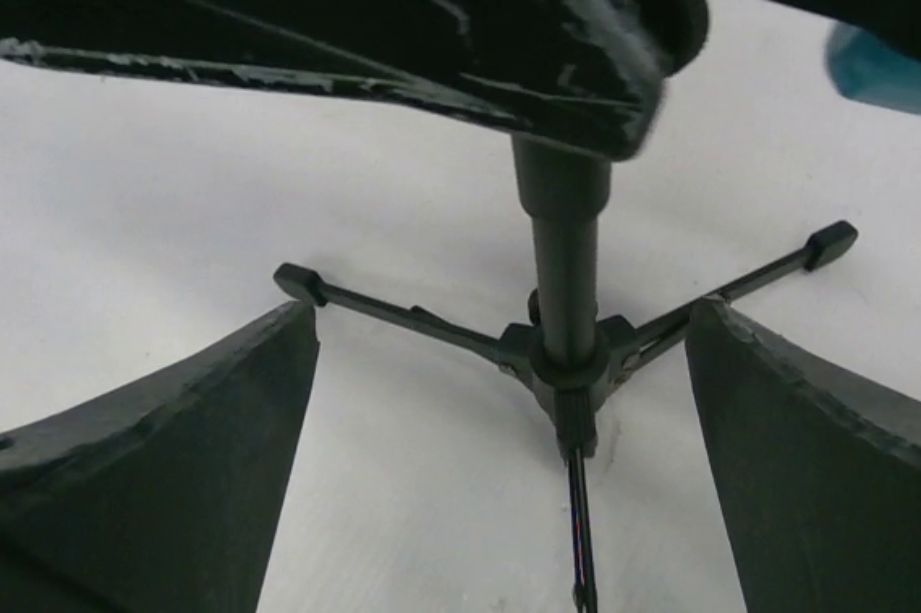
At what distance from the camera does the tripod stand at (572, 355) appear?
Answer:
approx. 17.4 cm
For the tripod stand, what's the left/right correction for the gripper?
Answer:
right 1.7 cm
